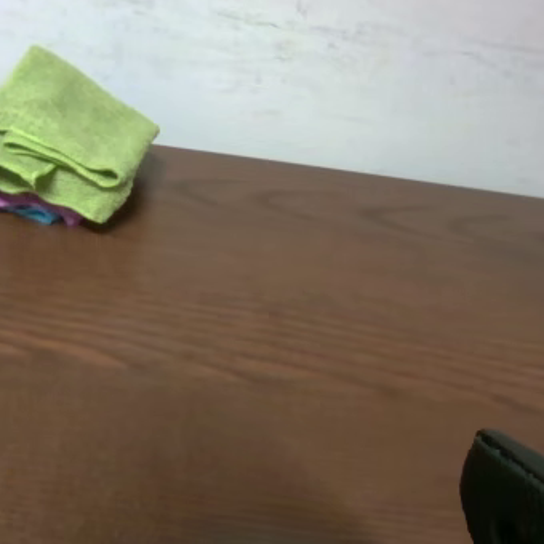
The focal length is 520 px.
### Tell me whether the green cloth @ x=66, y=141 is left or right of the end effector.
The green cloth @ x=66, y=141? left.

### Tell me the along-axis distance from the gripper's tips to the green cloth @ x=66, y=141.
13.3 inches in the pointing direction.

